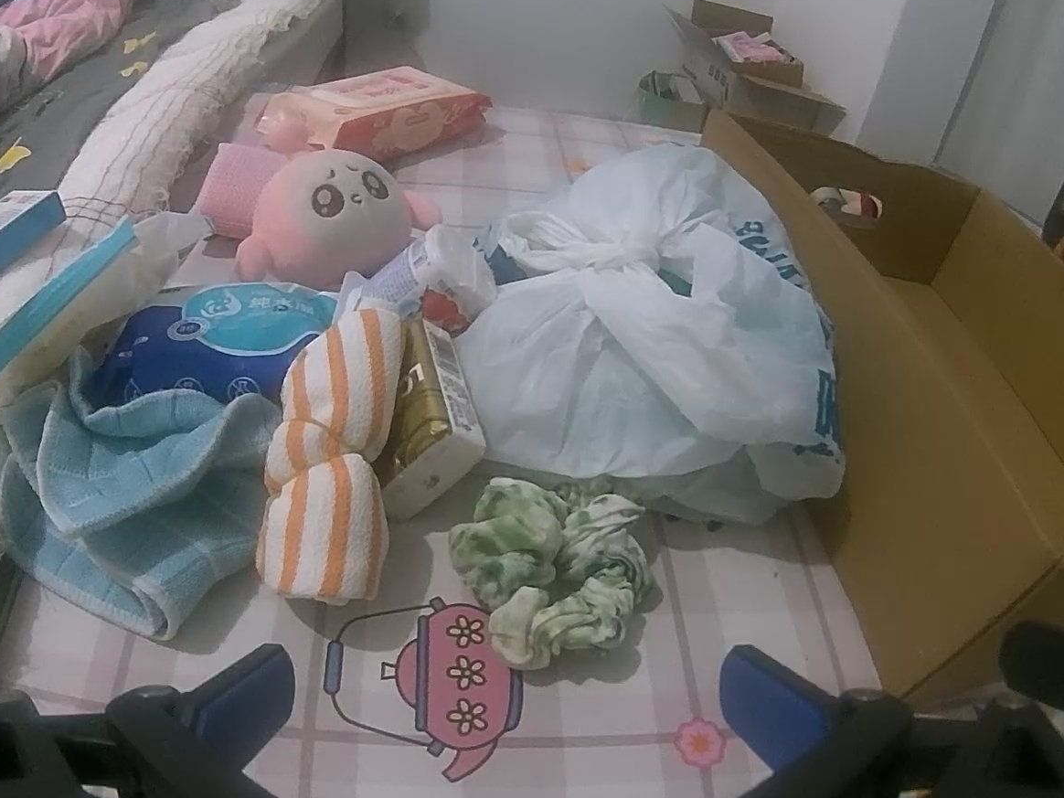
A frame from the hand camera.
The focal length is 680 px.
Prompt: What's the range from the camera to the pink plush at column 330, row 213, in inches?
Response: I'd estimate 14.2 inches.

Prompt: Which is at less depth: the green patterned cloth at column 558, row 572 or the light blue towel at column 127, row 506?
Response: The nearer one is the light blue towel.

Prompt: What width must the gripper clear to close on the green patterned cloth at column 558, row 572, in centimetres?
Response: Around 7.6 centimetres, I'd say.

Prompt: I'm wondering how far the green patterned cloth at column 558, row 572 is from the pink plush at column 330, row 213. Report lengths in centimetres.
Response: My estimate is 24.7 centimetres.

